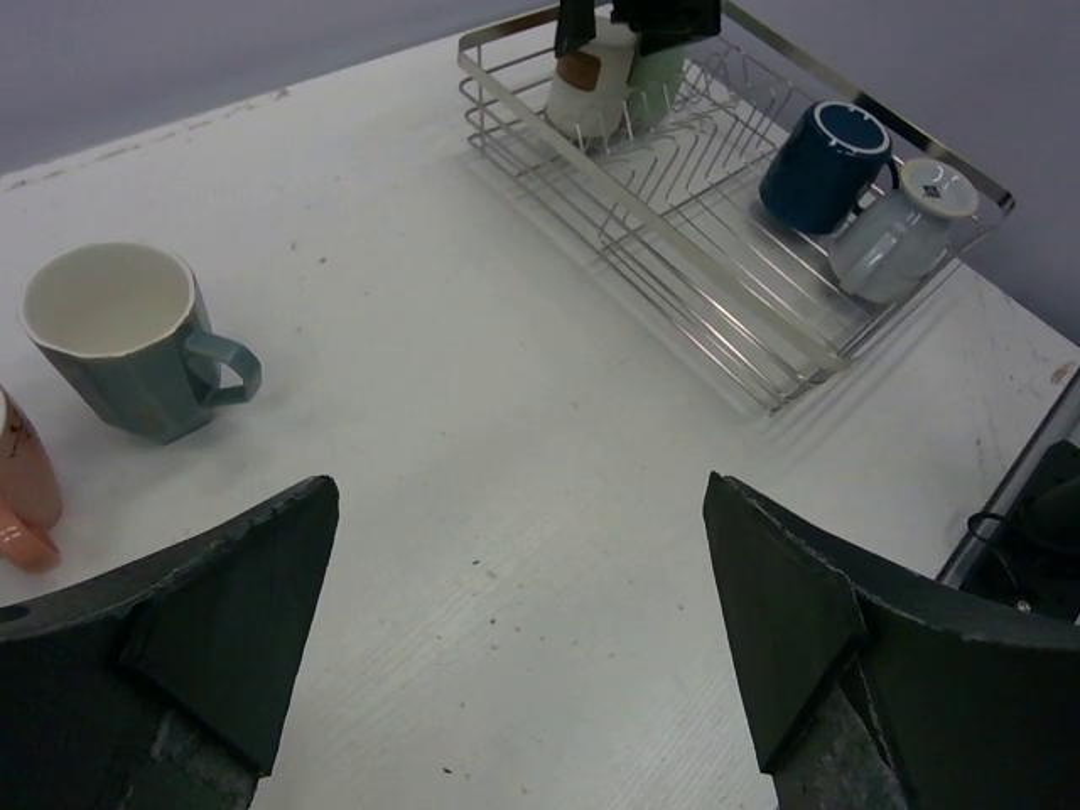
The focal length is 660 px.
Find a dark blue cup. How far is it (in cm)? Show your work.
Pixel: (837, 147)
Endpoints: (787, 141), (863, 194)
Apparent span = sqrt((863 - 787)**2 + (194 - 141)**2) = 93 px
Physical span ~ 8.2 cm
Distance from the camera = focal length * physical span / apparent span = 660 * 8.2 / 93 = 58.2 cm
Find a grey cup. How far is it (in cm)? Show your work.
Pixel: (113, 313)
Endpoints: (72, 252), (201, 425)
Apparent span = sqrt((201 - 72)**2 + (425 - 252)**2) = 216 px
Physical span ~ 12.0 cm
Distance from the camera = focal length * physical span / apparent span = 660 * 12.0 / 216 = 36.7 cm
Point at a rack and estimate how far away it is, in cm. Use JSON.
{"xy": [736, 291], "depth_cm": 45.0}
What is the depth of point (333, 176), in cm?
57.2
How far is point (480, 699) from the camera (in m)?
0.378
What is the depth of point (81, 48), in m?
0.511
